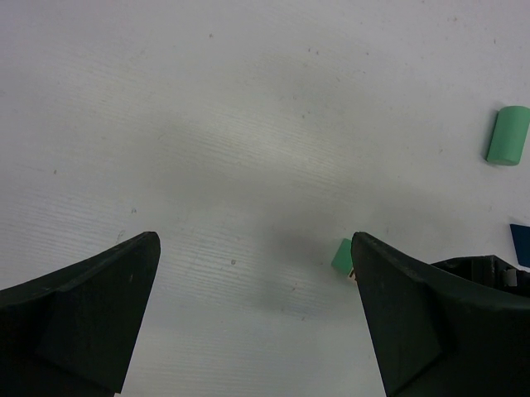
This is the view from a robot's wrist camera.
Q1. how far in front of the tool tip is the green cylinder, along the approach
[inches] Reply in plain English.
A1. About 7.8 inches.

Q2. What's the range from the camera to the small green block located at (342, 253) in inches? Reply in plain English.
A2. The small green block located at (342, 253) sits about 11.8 inches away.

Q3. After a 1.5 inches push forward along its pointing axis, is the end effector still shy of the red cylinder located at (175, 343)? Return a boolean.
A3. No red cylinder in view, so I can't say.

